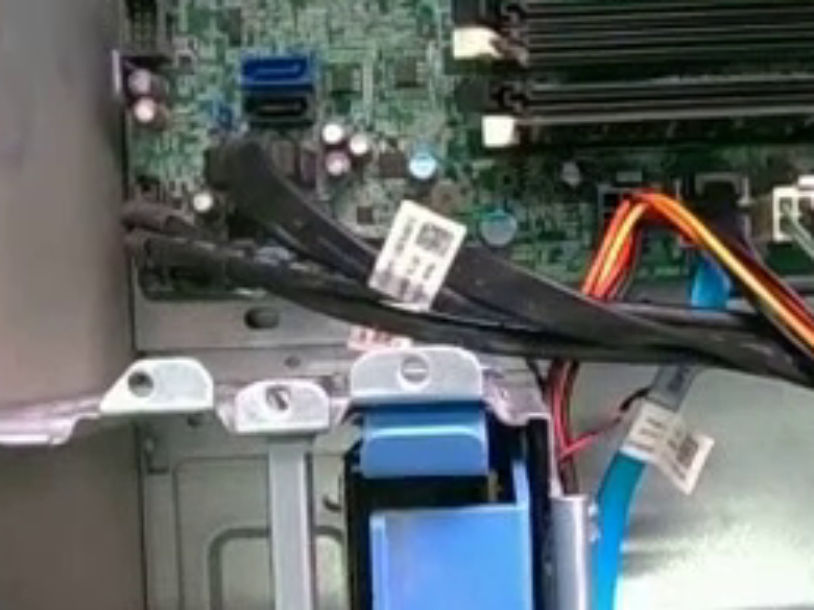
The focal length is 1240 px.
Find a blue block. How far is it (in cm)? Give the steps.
Position in the image: (449, 567)
Edges: (370, 584), (533, 584)
Size in pixels = 533 − 370 = 163 px
True size ≈ 2.1 cm
Depth = focal length × true size ÷ size in pixels = 1240 × 2.1 ÷ 163 = 16.0 cm
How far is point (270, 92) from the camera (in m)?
0.30
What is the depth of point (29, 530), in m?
0.24
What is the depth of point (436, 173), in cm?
29.9
